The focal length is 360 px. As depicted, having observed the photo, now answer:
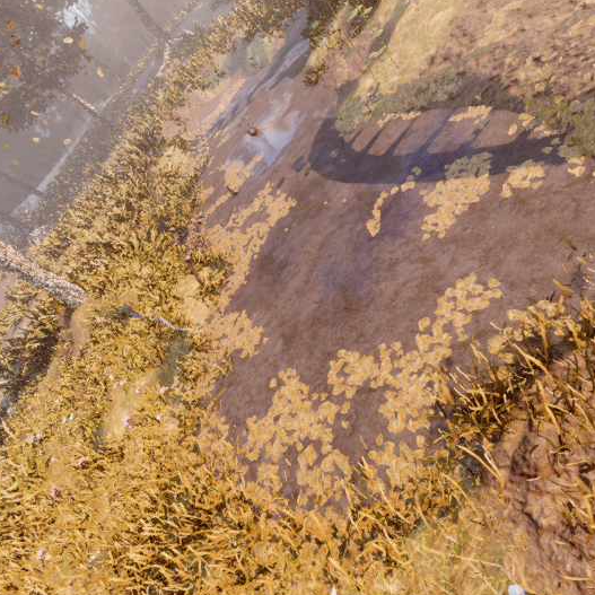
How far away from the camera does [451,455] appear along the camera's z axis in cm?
393

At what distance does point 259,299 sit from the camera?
27.3 ft

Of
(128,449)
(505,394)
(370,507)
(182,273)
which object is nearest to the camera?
(505,394)

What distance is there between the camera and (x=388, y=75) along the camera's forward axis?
9.35 meters

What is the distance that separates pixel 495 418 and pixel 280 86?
1746 centimetres

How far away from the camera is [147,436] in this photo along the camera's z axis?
314 inches

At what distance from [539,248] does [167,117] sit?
2782cm

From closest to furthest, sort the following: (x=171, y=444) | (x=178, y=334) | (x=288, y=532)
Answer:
(x=288, y=532)
(x=171, y=444)
(x=178, y=334)

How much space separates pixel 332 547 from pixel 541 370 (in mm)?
3046

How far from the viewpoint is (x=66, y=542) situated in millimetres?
7270

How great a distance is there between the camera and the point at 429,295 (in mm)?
5252

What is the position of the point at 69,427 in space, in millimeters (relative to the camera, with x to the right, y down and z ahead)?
(-6101, 3455, 10072)

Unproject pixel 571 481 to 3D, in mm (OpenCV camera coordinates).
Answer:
(2172, 1449, 2850)

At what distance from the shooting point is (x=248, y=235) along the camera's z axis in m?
10.4

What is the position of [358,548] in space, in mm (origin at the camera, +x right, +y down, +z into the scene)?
(680, 2757, 4096)

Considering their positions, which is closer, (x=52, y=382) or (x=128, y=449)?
(x=128, y=449)

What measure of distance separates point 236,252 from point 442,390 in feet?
24.3

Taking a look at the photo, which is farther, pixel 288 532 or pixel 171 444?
pixel 171 444

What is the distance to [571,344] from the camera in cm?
369

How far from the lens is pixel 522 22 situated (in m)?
6.27

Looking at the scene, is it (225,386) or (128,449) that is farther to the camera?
(128,449)

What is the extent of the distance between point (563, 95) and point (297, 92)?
38.1 ft

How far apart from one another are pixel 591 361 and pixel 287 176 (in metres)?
9.25
